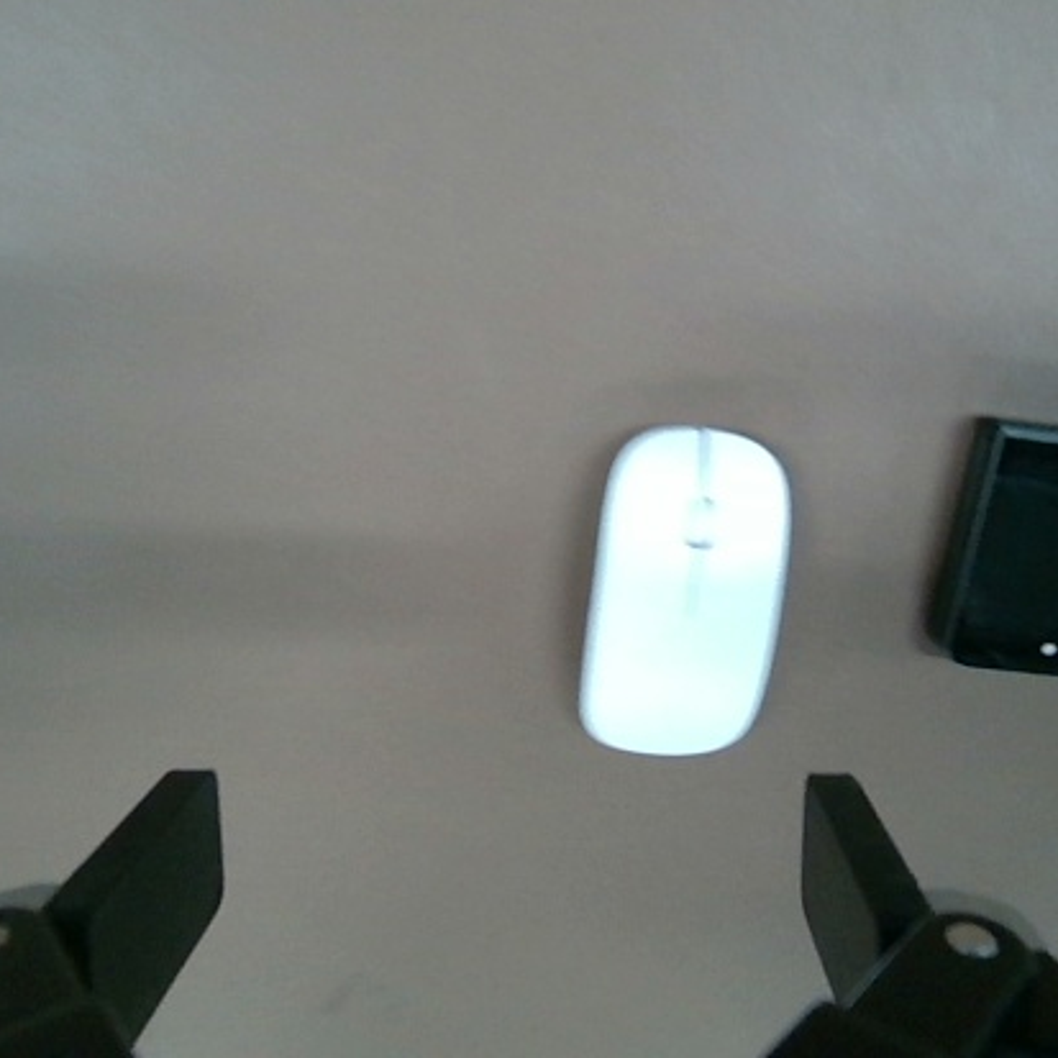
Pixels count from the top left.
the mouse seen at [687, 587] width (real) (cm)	5.9
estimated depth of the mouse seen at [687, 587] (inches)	12.0
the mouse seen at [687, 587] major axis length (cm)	10.9
